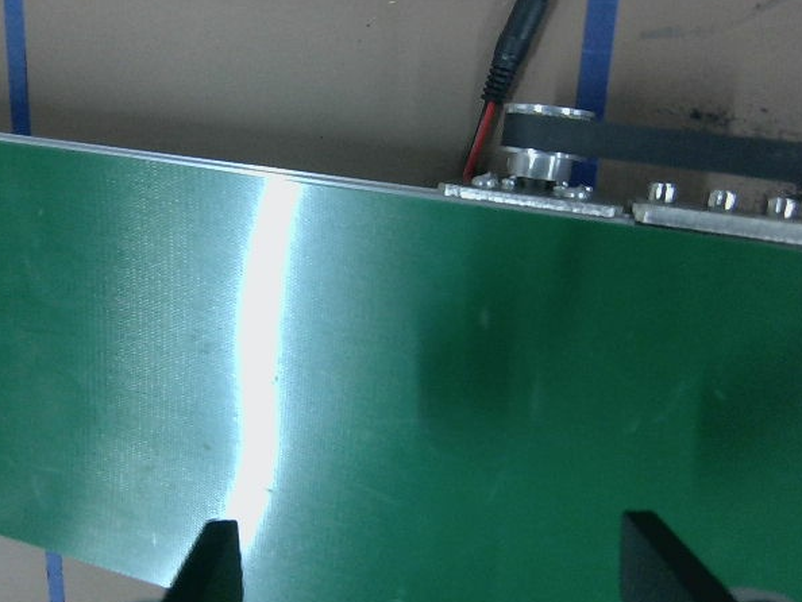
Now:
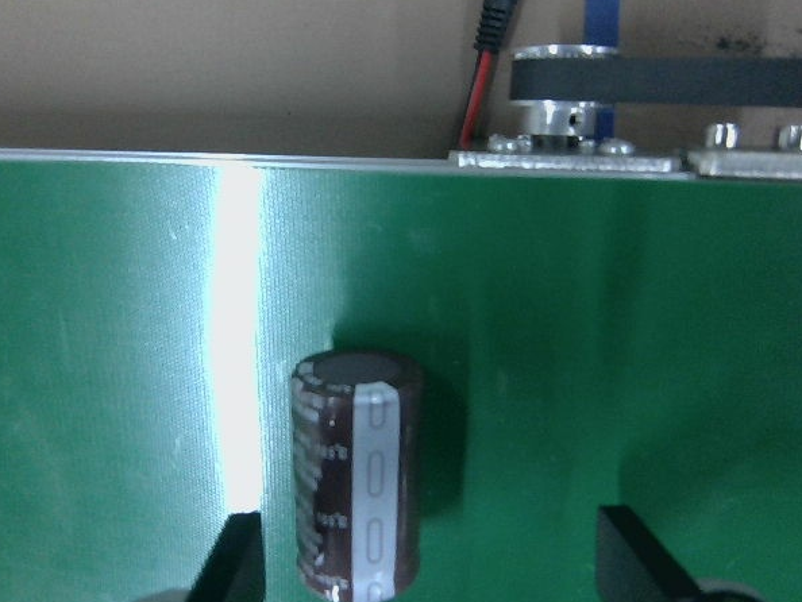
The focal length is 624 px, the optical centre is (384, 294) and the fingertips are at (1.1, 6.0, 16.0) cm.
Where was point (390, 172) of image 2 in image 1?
[389, 194]
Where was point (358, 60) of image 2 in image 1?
[384, 98]
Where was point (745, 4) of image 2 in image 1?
[718, 83]
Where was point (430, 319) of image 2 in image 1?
[414, 317]
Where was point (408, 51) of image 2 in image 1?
[426, 96]
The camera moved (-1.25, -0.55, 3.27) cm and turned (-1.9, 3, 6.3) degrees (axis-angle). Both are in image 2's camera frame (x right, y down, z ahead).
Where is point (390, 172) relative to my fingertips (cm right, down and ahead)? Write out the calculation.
Same point in image 1: (389, 194)
Lens distortion: small
Without the rotation = (389, 194) rotated by (1.9, -3, -6.3) degrees = (344, 174)
Disparity in x = 344 − 390 = -46 px
Pixels from centre = 344 − 384 = -40 px
Depth = (focal length × move right − pixels from centre × move ahead) / disparity = (624 × (-1.25) − (-40) × 3.27) / (-46) = (-780 − (-130.8)) / (-46) = -649.2 / (-46) = 14.1 cm
Right of the camera = (x − centre x) × depth / focal length = (390 − 384) × 14.1 / 624 = 0.1 cm
Down from the camera = (y − centre y) × depth / focal length = (172 − 294) × 14.1 / 624 = -2.8 cm
Offset = (right, down, depth) − fingertips = (0.1, -2.8, 14.1) − (1.1, 6.0, 16.0) = (-1.0, -8.8, -1.9) cm
Would the fingertips close on that exact spot? no
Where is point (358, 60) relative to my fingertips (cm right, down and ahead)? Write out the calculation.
Same point in image 1: (384, 98)
Lens distortion: small
Without the rotation = (384, 98) rotated by (1.9, -3, -6.3) degrees = (328, 78)
Disparity in x = 328 − 358 = -30 px
Pixels from centre = 328 − 384 = -56 px
Depth = (focal length × move right − pixels from centre × move ahead) / disparity = (624 × (-1.25) − (-56) × 3.27) / (-30) = (-780 − (-183.12)) / (-30) = -596.88 / (-30) = 19.9 cm
Right of the camera = (x − centre x) × depth / focal length = (358 − 384) × 19.9 / 624 = -0.8 cm
Down from the camera = (y − centre y) × depth / focal length = (60 − 294) × 19.9 / 624 = -7.5 cm
Offset = (right, down, depth) − fingertips = (-0.8, -7.5, 19.9) − (1.1, 6.0, 16.0) = (-1.9, -13.5, 3.9) cm
Would the fingertips close on that exact spot? no
